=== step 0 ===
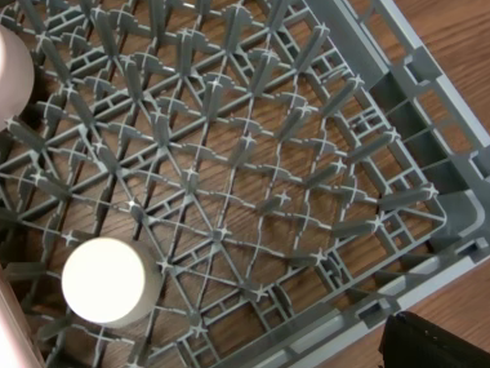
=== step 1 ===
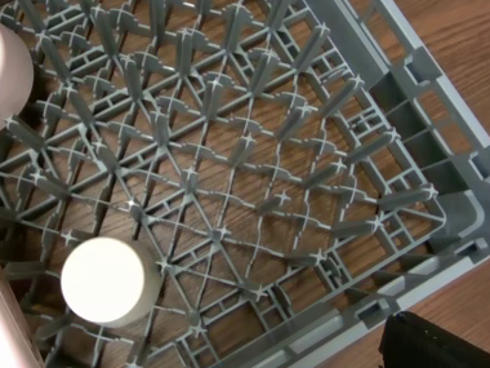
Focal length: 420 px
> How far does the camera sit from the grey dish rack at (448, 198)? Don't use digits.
forty-one centimetres
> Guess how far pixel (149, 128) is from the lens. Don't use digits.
forty-one centimetres
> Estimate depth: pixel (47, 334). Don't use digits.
thirty-four centimetres
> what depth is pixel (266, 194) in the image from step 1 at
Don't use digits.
forty-one centimetres
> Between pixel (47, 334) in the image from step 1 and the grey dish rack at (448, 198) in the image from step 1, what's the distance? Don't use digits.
thirty-eight centimetres
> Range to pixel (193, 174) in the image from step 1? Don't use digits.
thirty-nine centimetres
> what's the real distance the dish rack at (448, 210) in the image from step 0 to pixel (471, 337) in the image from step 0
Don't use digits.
twelve centimetres
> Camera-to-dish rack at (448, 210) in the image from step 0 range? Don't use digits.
forty-two centimetres
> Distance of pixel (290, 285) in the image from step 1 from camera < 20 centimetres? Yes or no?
no
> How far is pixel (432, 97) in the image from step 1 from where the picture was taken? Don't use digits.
thirty-eight centimetres
